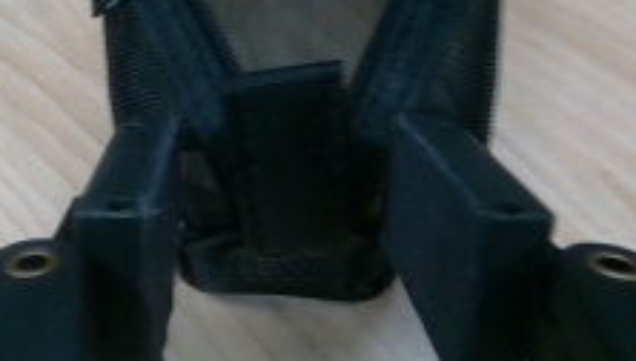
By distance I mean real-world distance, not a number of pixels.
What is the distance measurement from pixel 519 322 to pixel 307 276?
0.07 m

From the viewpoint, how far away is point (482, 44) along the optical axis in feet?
0.36

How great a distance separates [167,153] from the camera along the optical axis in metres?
0.09

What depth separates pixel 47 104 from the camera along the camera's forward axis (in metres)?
0.18

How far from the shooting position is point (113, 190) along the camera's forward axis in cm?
7.5

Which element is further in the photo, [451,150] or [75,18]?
[75,18]

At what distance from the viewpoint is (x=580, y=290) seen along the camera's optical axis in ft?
0.23

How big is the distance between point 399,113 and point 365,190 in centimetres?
1.3

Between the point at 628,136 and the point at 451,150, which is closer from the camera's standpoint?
the point at 451,150

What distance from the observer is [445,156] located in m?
0.09

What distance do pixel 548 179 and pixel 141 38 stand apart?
0.13 m

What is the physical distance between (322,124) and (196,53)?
2.2 centimetres

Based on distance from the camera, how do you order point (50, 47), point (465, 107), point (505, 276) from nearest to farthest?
1. point (505, 276)
2. point (465, 107)
3. point (50, 47)

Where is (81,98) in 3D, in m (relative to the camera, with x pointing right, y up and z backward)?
(-0.075, 0.026, -0.188)

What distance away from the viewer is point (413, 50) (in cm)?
9.9

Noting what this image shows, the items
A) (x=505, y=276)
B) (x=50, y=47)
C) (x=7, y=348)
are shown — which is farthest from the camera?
(x=50, y=47)

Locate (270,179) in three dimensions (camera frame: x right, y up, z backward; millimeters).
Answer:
(-7, 0, -92)

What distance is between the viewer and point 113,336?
76 mm

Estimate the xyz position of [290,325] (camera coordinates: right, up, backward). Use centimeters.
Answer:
(-0.7, -3.6, -15.8)

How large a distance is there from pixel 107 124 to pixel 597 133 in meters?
0.15

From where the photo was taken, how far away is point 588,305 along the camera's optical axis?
68 millimetres

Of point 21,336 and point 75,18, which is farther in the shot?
point 75,18
